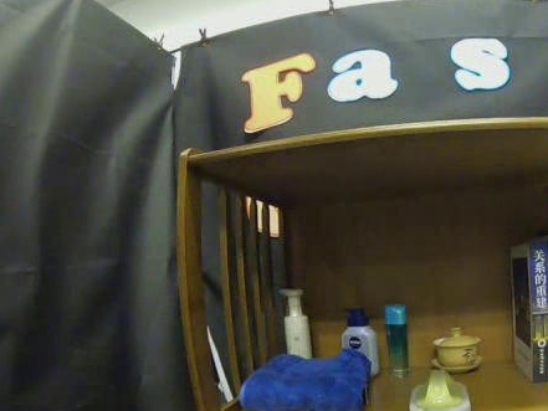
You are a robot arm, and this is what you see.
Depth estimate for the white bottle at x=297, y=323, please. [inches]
28.3 inches or so.
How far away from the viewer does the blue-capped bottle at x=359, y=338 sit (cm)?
It's roughly 68.0 centimetres from the lens.
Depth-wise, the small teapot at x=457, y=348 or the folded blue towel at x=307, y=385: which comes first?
The folded blue towel sits closer.
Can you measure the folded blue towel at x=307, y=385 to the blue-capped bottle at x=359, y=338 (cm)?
Approximately 22.5 centimetres.
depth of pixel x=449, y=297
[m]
Roughly 0.697 metres from the viewpoint.
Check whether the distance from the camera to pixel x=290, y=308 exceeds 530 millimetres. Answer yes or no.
yes
